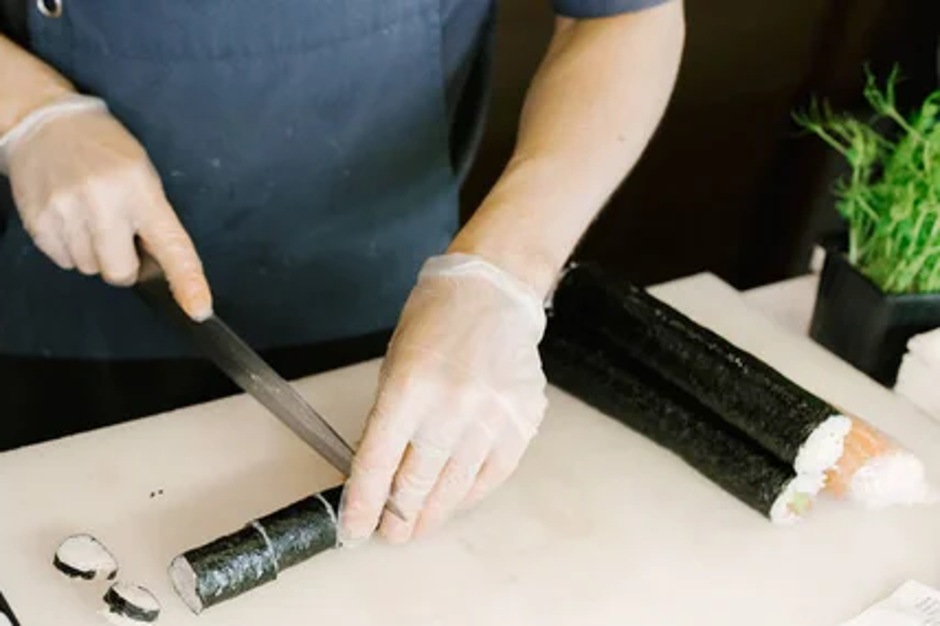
A gripper closing on the white latex glove at pixel (x=449, y=400) needs an opening of about 9.3 cm.
Along the camera's viewing axis, the white latex glove at pixel (x=449, y=400) is 114.9 cm out.
